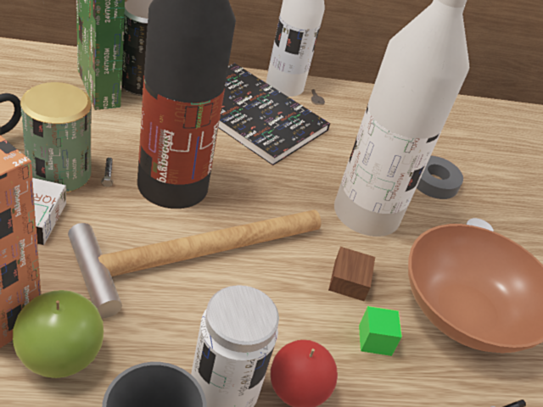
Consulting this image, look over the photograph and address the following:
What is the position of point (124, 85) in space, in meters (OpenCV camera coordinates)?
(-0.208, -0.167, 0.947)

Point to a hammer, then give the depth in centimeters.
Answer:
[170,252], 72.2 centimeters

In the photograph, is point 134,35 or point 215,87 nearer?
point 215,87

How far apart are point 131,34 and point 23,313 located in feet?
1.443

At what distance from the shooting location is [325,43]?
3.931 feet

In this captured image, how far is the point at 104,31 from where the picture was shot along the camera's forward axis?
0.836 metres

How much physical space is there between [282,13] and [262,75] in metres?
0.127

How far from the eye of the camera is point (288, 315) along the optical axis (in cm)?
71.7

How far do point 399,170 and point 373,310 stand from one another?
165 mm

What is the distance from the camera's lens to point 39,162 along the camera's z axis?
751mm

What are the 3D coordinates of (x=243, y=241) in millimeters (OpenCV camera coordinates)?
(-32, 43, 760)

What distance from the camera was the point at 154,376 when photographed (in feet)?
1.776

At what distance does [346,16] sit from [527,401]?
2.364ft

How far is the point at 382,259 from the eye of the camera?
0.805 metres

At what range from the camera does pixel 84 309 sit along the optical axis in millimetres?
595

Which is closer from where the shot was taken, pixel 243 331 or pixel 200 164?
pixel 243 331

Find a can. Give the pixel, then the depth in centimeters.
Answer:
(58, 133), 72.2 centimeters

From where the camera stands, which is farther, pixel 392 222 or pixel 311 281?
pixel 392 222

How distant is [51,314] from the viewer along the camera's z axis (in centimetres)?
57.9
